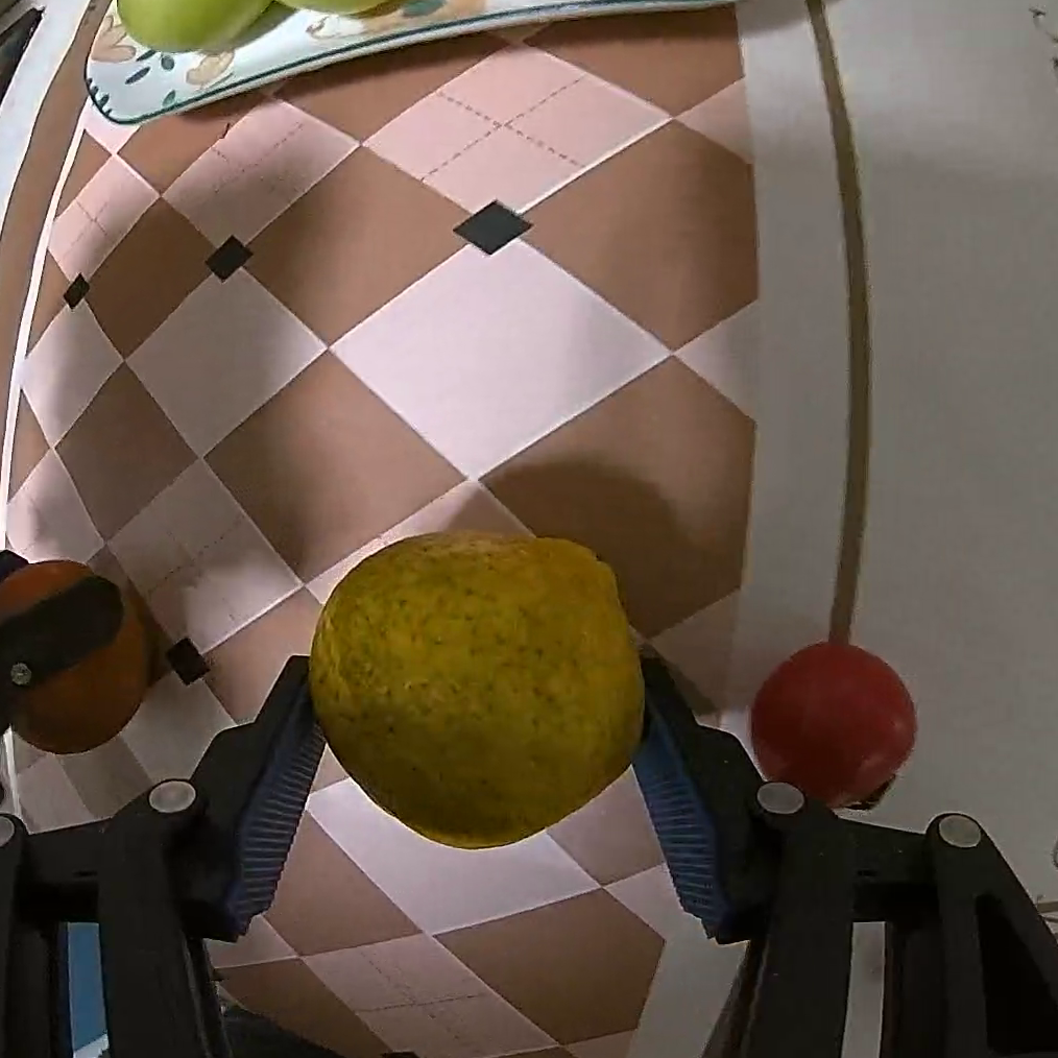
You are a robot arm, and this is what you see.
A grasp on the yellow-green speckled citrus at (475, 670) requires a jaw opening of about five centimetres.
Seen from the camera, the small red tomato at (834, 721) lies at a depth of nine centimetres.
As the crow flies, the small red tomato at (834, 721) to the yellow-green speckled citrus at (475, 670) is six centimetres.
